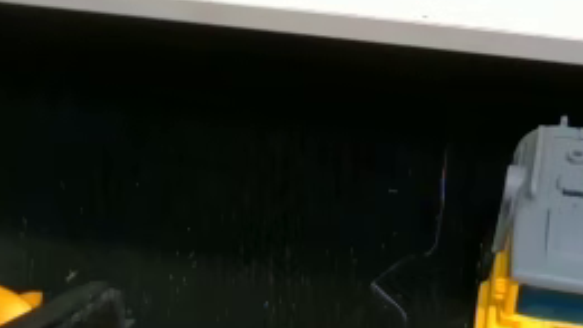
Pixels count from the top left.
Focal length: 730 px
- What is the depth value of pixel (16,130)?
- roughly 16.5 inches
- please estimate depth for pixel (570,266)
- roughly 8.3 inches
- Camera distance of pixel (220,181)?
- roughly 14.5 inches
- What distance separates pixel (266,255) from the camera?
- roughly 12.8 inches
- Identify whichever of pixel (282,52) and pixel (222,239) lies farther from the camera.
- pixel (282,52)
- Measure pixel (282,52) to pixel (231,36), straight line.
- roughly 1.6 inches
- What depth does the camera see pixel (231,36) at?
- roughly 19.1 inches
